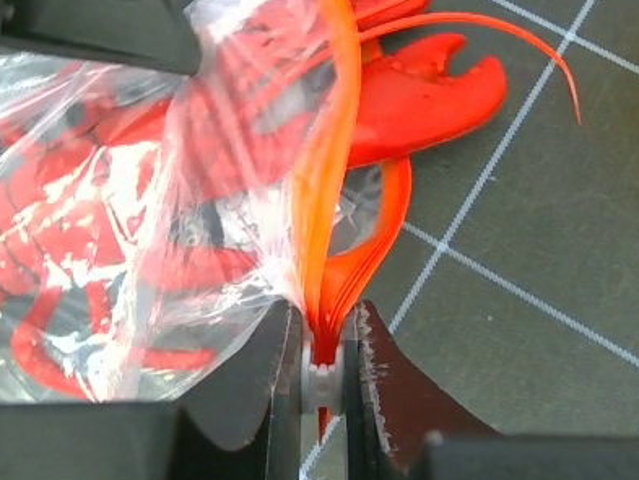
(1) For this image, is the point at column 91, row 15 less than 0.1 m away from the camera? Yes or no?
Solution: No.
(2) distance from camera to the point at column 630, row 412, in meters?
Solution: Roughly 0.239 m from the viewpoint.
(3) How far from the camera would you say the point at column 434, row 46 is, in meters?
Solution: Depth: 0.258 m.
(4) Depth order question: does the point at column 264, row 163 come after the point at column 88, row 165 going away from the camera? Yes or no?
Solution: No.
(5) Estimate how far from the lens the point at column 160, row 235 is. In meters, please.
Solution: 0.237 m or so.
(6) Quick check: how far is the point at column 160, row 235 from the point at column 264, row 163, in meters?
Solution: Roughly 0.049 m in a straight line.
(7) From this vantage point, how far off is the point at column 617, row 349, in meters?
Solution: The camera is 0.244 m from the point at column 617, row 349.
